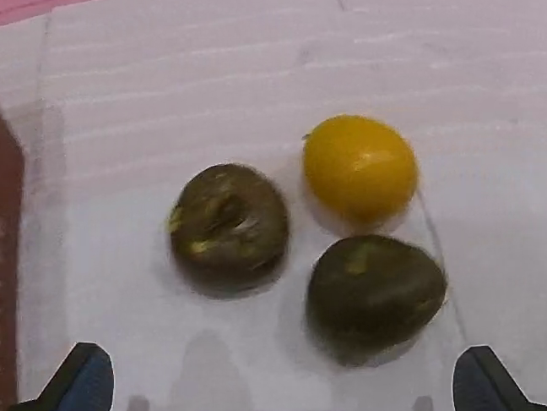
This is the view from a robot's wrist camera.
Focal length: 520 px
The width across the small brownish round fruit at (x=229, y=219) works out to 3.9cm.
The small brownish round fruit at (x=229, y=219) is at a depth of 16.2cm.
